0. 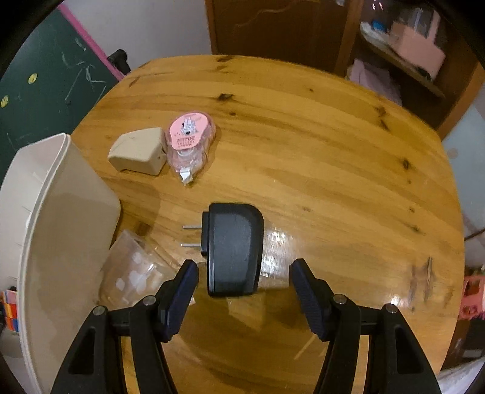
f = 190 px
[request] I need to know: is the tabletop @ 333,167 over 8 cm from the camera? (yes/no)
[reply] Yes.
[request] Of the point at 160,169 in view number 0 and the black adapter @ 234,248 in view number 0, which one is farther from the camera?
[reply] The point at 160,169 in view number 0.
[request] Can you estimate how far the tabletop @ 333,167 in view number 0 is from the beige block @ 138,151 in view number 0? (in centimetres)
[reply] 17.8 cm.
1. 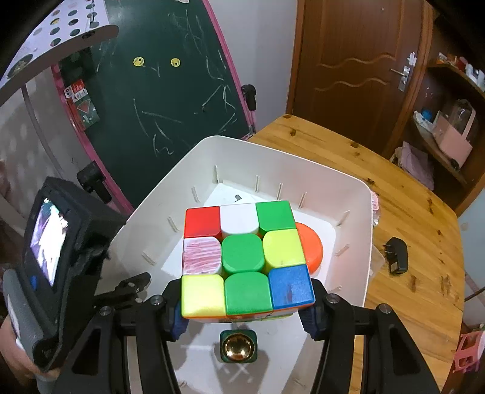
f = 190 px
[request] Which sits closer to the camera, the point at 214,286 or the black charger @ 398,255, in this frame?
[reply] The point at 214,286.
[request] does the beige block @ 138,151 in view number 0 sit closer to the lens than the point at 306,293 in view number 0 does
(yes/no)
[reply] No.
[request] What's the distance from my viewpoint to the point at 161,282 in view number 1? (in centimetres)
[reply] 22.0 cm.
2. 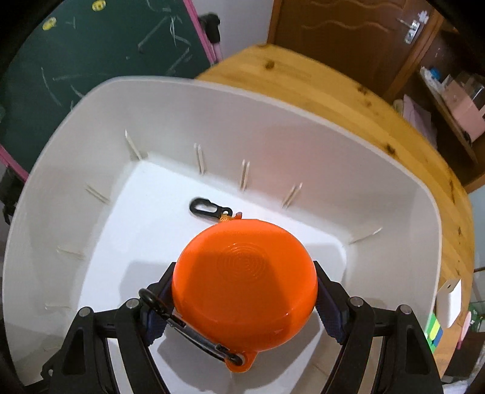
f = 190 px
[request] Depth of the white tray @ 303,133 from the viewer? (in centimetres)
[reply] 8.0 cm.
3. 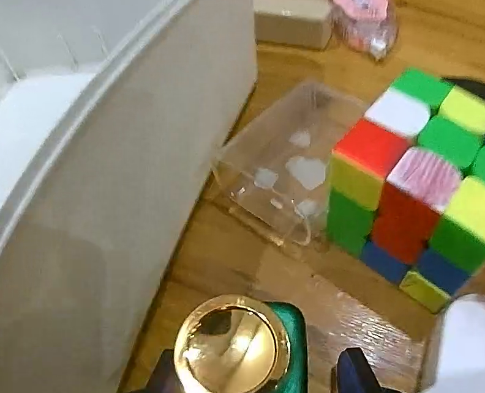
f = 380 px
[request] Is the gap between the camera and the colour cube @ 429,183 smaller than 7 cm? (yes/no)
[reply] No.
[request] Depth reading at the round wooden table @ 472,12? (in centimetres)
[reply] 24.6 cm.
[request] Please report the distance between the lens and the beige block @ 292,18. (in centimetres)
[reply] 21.4 cm.
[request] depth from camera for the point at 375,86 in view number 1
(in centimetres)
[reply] 79.0 cm.
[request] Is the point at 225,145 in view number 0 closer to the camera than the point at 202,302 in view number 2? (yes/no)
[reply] No.
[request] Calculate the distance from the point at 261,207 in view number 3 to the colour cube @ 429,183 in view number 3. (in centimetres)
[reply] 8.1 cm.
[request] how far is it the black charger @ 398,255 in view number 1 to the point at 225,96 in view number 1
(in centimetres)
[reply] 61.3 cm.
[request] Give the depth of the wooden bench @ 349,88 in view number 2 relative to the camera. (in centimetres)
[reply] 23.4 cm.
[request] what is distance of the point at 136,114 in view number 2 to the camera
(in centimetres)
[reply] 10.1 cm.
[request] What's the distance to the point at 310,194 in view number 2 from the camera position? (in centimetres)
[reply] 12.2 cm.
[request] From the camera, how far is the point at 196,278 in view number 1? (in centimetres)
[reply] 8.1 cm.
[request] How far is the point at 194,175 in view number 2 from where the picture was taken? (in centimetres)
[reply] 15.5 cm.
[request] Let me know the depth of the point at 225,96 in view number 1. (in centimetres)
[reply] 51.4 cm.
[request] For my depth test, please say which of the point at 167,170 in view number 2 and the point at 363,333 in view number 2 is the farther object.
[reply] The point at 167,170 in view number 2.
